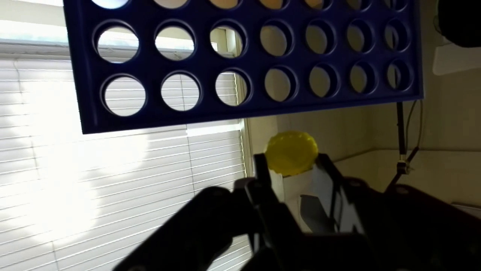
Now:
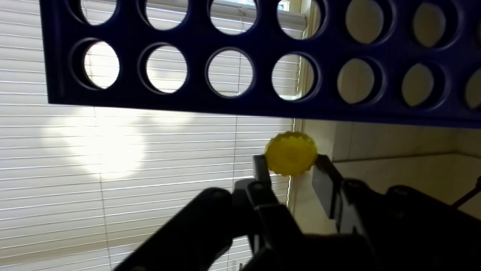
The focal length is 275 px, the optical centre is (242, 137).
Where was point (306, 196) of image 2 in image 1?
hidden
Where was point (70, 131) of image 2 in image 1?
[10, 201]
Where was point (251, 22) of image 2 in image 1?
hidden
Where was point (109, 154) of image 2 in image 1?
[60, 217]
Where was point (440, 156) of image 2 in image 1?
[363, 154]
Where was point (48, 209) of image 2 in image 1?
out of view
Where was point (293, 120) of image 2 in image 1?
[241, 146]
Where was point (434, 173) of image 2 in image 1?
[363, 170]
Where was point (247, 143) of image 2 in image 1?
[204, 176]
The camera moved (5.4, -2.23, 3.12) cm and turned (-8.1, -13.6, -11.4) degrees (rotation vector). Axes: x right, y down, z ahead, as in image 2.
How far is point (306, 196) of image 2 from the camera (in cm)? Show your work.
In image 1: hidden, so can't triangulate
Estimated depth ≈ 82.4 cm
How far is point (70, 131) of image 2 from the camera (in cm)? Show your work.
In image 1: (10, 201)
Lens distortion: small
Without the rotation = (10, 201) rotated by (8.1, 13.6, 11.4) degrees = (103, 121)
Shift in x = 103 − 70 = 33 px
Pixels from centre = 103 − 242 = -139 px
Depth = (focal length × move right − pixels from centre × move ahead) ÷ shift = (275 × 5.4 − (-139) × 3.12) ÷ 33 = (1485 − (-433.68)) ÷ 33 = 1918.68 ÷ 33 = 58.1 cm
